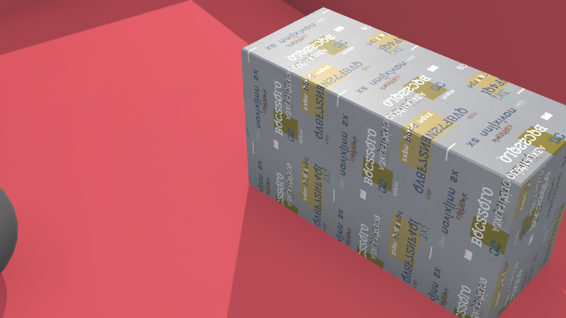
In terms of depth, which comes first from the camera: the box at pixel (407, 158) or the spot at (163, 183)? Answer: The box at pixel (407, 158)
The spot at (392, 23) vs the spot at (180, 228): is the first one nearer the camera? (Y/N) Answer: N
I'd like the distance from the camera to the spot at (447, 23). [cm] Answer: 45.6 centimeters
